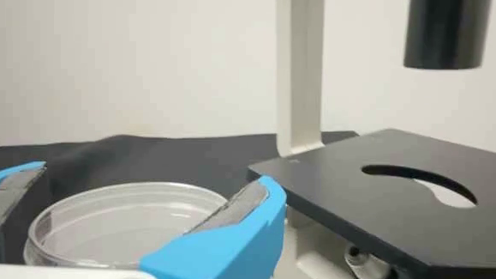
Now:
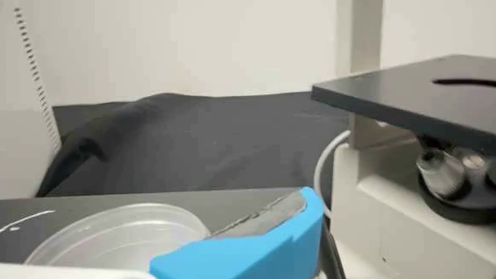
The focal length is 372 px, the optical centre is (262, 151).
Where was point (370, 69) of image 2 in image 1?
[308, 145]
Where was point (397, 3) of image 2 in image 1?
[346, 54]
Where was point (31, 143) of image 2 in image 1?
out of view
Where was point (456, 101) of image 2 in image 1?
[378, 200]
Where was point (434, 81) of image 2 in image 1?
[364, 169]
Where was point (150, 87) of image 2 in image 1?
[104, 126]
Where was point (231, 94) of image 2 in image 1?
[189, 133]
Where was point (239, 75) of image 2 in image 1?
[197, 115]
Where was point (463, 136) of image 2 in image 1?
[379, 247]
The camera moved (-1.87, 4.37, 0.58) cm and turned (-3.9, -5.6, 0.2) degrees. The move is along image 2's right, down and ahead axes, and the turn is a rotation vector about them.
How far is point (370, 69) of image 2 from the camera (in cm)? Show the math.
In image 1: (308, 145)
Lens distortion: small
Without the rotation = (308, 145) rotated by (3.9, 5.6, -0.2) degrees = (346, 119)
Parallax in y = 119 - 69 = 50 px
Pixels from centre = 119 - 151 = -32 px
Depth = (focal length × move down - pixels from centre × move ahead) / parallax = (372 × 4.37 - (-32) × 0.58) / 50 = (1625.64 - (-18.56)) / 50 = 1644.2 / 50 = 32.9 cm
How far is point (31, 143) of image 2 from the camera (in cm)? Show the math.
In image 1: out of view, so can't triangulate
Estimated depth ≈ 61.6 cm
